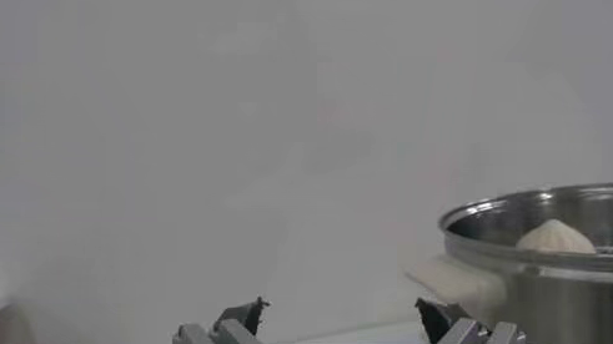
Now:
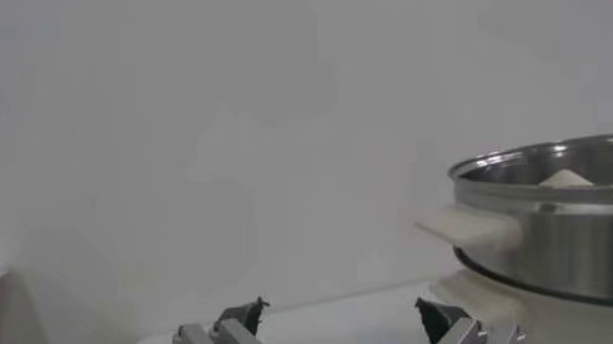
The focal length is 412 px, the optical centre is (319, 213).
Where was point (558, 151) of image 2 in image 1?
[546, 199]
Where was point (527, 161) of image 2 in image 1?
[516, 209]
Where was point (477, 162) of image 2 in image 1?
[467, 210]
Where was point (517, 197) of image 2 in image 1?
[503, 257]
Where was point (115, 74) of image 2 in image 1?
[121, 112]
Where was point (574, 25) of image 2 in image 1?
[567, 68]
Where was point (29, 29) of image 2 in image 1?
[40, 70]
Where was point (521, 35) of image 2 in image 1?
[515, 77]
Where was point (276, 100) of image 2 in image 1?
[276, 138]
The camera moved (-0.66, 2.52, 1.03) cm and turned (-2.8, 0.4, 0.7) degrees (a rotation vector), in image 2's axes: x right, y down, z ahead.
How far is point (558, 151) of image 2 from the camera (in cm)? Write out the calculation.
In image 1: (546, 199)
Lens distortion: small
Without the rotation = (546, 199) rotated by (2.8, -0.4, -0.7) degrees = (543, 176)
Parallax in y = 176 - 151 = 25 px
Pixels from centre = 176 - 213 = -37 px
Depth = (focal length * move down - pixels from centre * move ahead) / parallax = (412 * 2.52 - (-37) * 1.03) / 25 = (1038.24 - (-38.11)) / 25 = 1076.35 / 25 = 43.1 cm
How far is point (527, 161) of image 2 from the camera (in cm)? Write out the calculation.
In image 1: (516, 209)
Lens distortion: small
Without the rotation = (516, 209) rotated by (2.8, -0.4, -0.7) degrees = (513, 186)
Parallax in y = 186 - 161 = 25 px
Pixels from centre = 186 - 213 = -27 px
Depth = (focal length * move down - pixels from centre * move ahead) / parallax = (412 * 2.52 - (-27) * 1.03) / 25 = (1038.24 - (-27.81)) / 25 = 1066.05 / 25 = 42.6 cm
